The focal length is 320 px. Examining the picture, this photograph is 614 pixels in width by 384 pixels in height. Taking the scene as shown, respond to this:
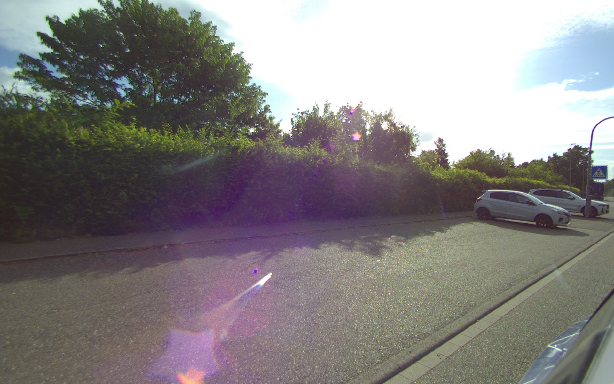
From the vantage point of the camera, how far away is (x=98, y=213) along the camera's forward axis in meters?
6.96

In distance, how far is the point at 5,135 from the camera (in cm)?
612

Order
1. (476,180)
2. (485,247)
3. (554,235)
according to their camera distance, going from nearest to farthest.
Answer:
1. (485,247)
2. (554,235)
3. (476,180)

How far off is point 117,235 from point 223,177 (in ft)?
9.93

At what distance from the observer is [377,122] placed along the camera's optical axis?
19.7 meters

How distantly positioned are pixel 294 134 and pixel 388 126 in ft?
20.9

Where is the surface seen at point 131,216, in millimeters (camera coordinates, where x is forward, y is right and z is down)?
(7709, -4156, 659)

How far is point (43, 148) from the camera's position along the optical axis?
21.4 ft

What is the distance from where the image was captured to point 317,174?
37.0 ft

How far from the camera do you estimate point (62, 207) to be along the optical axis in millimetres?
6683

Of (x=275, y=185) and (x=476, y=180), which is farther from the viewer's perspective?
(x=476, y=180)

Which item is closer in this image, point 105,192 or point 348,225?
point 105,192

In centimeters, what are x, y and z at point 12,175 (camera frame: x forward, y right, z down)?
(616, -564, -24)

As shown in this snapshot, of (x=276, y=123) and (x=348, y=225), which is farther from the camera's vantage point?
(x=276, y=123)

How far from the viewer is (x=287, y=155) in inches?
434

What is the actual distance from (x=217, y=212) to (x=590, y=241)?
39.0 feet

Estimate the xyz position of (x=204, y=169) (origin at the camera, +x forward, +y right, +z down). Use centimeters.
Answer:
(874, -271, -51)

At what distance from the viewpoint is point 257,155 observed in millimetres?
10060

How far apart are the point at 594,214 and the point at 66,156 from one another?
1093 inches

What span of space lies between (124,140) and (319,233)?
5479 millimetres

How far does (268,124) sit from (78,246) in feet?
44.9

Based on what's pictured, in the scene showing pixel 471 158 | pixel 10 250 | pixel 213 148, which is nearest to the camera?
pixel 10 250

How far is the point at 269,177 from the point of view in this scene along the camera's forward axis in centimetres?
1004
